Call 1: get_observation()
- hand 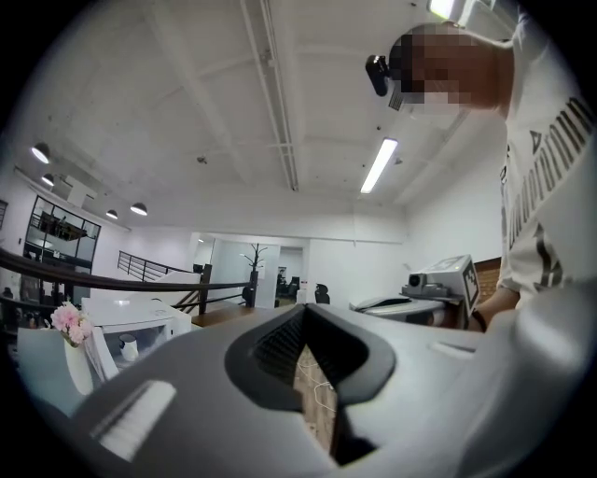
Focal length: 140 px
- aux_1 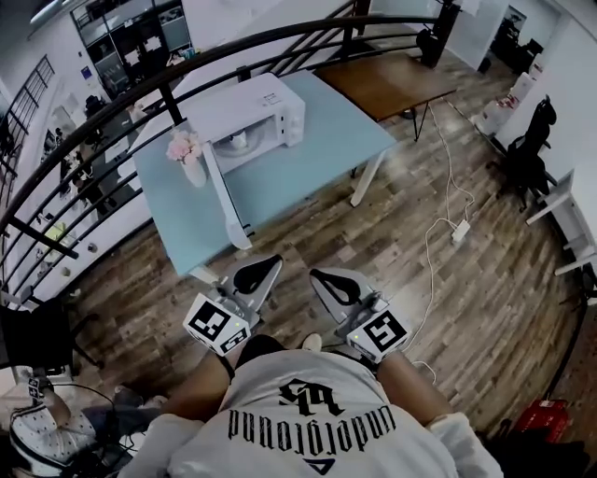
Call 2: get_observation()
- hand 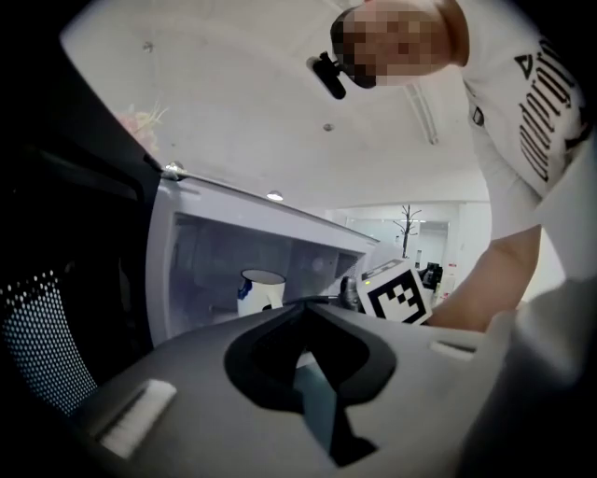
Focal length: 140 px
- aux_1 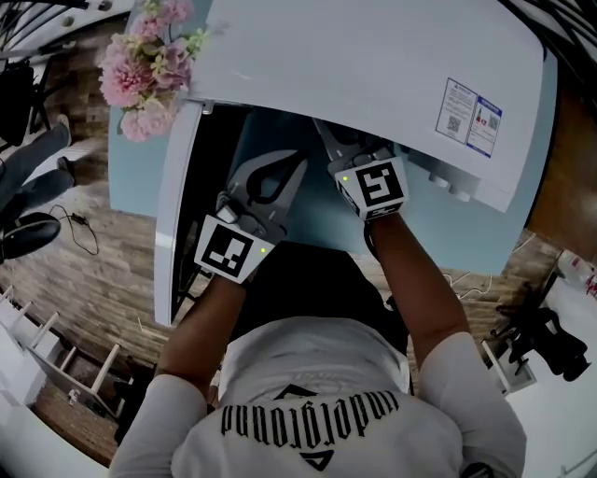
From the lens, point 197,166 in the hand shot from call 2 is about 5.38 m away.
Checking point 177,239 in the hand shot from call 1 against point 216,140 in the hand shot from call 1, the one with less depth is point 216,140 in the hand shot from call 1.
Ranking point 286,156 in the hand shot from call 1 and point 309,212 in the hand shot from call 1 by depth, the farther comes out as point 309,212 in the hand shot from call 1.
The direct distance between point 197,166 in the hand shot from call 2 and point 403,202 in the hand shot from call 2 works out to 8.06 m.
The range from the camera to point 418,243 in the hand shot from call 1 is 2.74 m.
